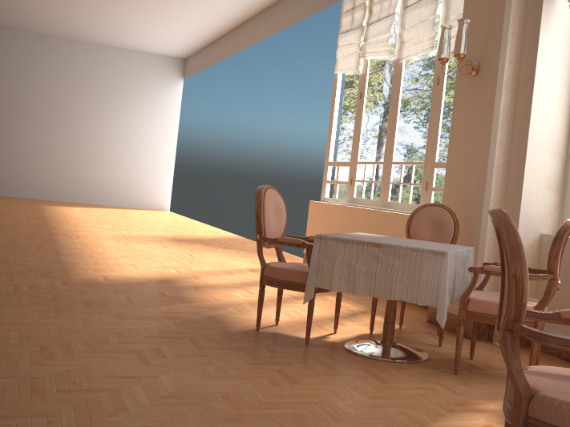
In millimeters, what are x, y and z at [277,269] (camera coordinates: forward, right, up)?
(4381, -43, -344)

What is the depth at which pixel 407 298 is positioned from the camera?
152 inches

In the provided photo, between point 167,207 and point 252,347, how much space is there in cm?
1490

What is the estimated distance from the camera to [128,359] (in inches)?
140

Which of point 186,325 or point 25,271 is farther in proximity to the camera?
point 25,271

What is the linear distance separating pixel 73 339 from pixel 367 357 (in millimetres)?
1628

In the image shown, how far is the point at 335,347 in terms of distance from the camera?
4.30 metres

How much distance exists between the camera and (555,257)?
3.74 m

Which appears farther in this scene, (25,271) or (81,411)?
(25,271)

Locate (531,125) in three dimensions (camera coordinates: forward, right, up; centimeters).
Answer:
(480, 169, 60)

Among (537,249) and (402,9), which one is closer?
(537,249)

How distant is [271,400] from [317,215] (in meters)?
5.64

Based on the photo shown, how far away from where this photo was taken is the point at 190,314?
4876 millimetres

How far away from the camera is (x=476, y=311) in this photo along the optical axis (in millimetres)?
3852

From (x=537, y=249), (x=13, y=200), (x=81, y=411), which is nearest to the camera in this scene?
(x=81, y=411)

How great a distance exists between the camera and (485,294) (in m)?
4.10

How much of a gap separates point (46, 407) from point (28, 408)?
0.06m

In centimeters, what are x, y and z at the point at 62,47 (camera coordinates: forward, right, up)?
(1753, -545, 406)

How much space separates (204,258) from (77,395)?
5.50 meters

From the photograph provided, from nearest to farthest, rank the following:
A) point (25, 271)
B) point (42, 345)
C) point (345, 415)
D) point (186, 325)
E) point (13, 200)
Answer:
1. point (345, 415)
2. point (42, 345)
3. point (186, 325)
4. point (25, 271)
5. point (13, 200)

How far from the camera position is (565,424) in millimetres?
1888

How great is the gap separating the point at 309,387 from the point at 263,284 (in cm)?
123

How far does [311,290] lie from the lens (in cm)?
409
